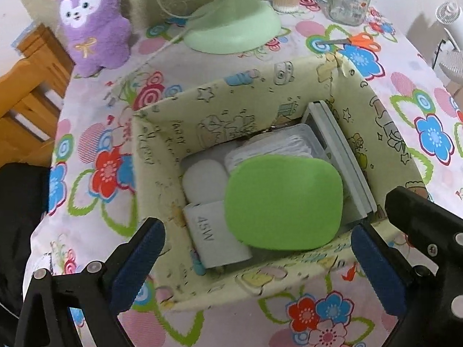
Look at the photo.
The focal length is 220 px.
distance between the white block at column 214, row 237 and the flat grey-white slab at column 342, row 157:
133 millimetres
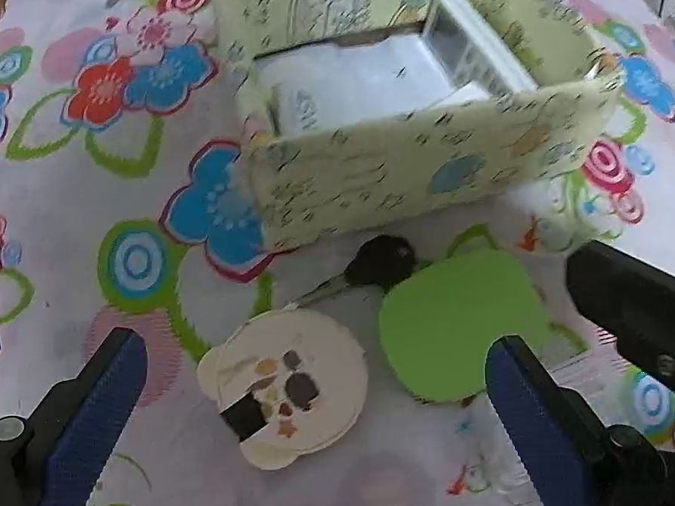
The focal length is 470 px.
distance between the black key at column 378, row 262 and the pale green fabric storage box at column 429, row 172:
62 millimetres
